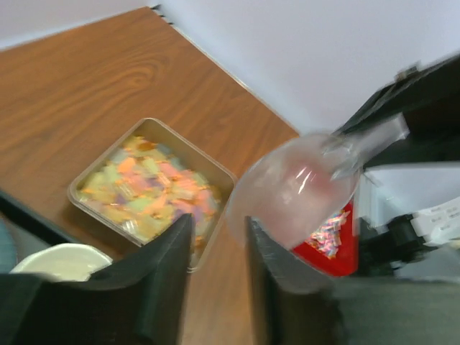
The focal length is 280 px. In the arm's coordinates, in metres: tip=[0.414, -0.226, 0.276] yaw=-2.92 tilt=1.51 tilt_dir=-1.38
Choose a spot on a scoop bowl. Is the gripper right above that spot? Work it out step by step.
Scoop bowl: pixel (295, 191)
Where the gripper would land: (121, 315)
Error right in the picture ≈ 0.057 m
Error up in the picture ≈ 0.037 m
Picture right, in the arm's axes = (cos(yaw), sin(yaw)) = (cos(-2.92), sin(-2.92)) = (-0.976, -0.220)
Picture up, in the arm's axes = (-sin(yaw), cos(yaw)) = (0.220, -0.976)
Move = error right × picture right + error up × picture up = 0.057 × (-0.976, -0.220) + 0.037 × (0.220, -0.976) = (-0.047, -0.049) m
New position = tip + move = (0.414, -0.226) + (-0.047, -0.049) = (0.367, -0.275) m
Distance to move = √((-0.047)² + (-0.049)²) = 0.068 m
Lined up (within 0.02 m)? 0.068 ≥ 0.02, so no
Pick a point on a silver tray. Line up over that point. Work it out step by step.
Silver tray: pixel (148, 188)
Where the gripper would land: (121, 315)
Error right in the picture ≈ -0.003 m
Error up in the picture ≈ 0.175 m
Picture right, in the arm's axes = (cos(yaw), sin(yaw)) = (cos(-2.92), sin(-2.92)) = (-0.976, -0.220)
Picture up, in the arm's axes = (-sin(yaw), cos(yaw)) = (0.220, -0.976)
Move = error right × picture right + error up × picture up = -0.003 × (-0.976, -0.220) + 0.175 × (0.220, -0.976) = (0.041, -0.170) m
New position = tip + move = (0.414, -0.226) + (0.041, -0.170) = (0.455, -0.396) m
Distance to move = √(0.041² + (-0.170)²) = 0.175 m
Lined up before the move (within 0.02 m)? 0.175 ≥ 0.02, so no
